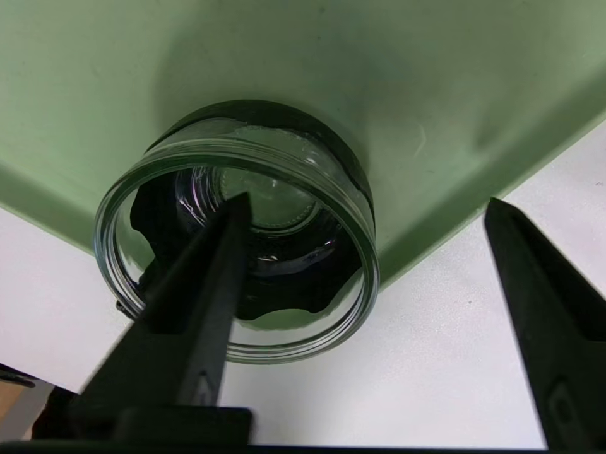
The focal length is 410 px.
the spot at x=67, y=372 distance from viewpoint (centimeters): 24.7
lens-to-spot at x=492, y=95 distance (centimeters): 12.5
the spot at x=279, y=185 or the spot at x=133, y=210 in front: spot at x=133, y=210
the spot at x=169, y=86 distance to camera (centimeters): 13.6
